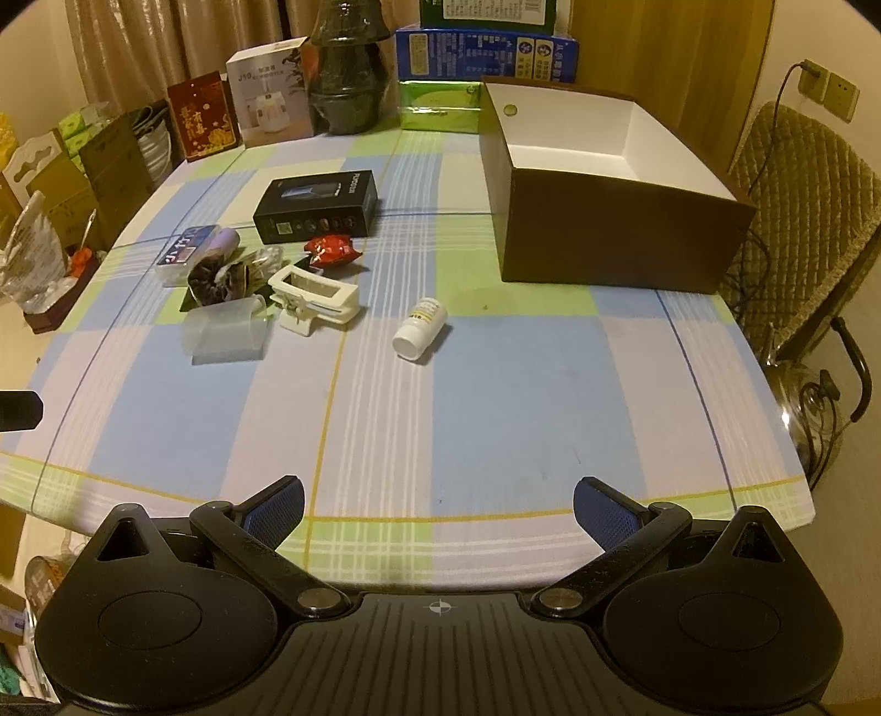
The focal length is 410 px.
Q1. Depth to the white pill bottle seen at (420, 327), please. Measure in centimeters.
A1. 31.0 centimeters

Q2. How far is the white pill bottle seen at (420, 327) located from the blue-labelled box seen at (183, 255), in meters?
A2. 0.294 meters

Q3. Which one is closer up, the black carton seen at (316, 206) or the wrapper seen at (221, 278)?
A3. the wrapper

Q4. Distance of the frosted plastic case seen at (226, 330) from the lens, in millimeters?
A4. 311 millimeters

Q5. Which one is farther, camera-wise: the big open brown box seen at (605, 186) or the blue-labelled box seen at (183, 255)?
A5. the blue-labelled box

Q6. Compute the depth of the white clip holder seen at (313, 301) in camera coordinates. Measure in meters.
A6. 0.327 meters

